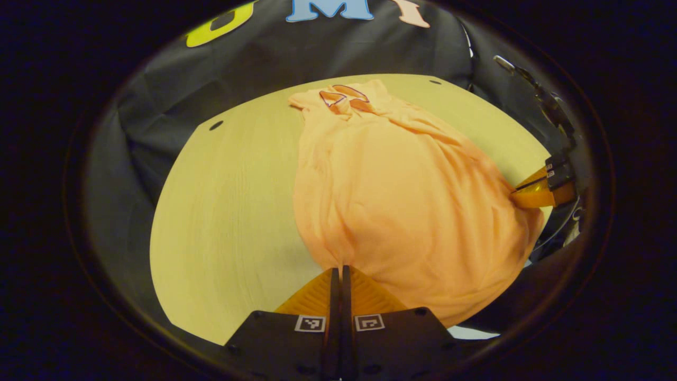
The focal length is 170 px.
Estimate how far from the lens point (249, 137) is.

around 12.4 inches

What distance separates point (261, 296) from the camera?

around 5.4 inches

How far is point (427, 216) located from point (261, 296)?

around 8.0 inches

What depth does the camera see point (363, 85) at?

around 14.6 inches

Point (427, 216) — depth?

around 6.4 inches

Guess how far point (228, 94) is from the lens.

around 17.2 inches

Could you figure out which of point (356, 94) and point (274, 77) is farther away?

point (274, 77)

